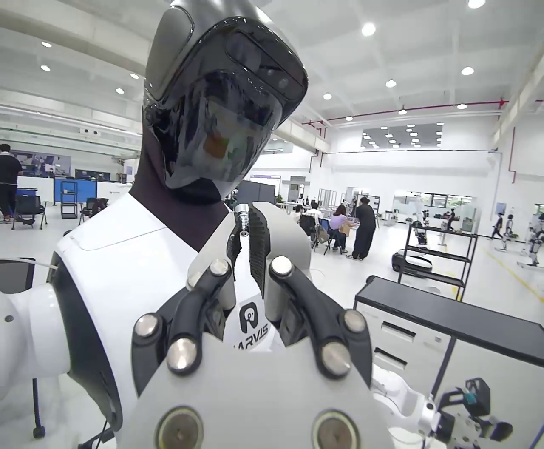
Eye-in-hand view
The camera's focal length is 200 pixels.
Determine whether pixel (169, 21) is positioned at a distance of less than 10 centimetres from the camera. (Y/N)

N

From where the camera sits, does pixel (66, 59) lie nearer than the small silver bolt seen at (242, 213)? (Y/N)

N

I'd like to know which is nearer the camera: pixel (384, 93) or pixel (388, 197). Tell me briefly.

The nearer to the camera, of pixel (384, 93) and pixel (388, 197), is pixel (384, 93).

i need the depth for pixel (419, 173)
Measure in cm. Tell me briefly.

Relative to the camera, pixel (419, 173) sits at a depth of 587 centimetres.

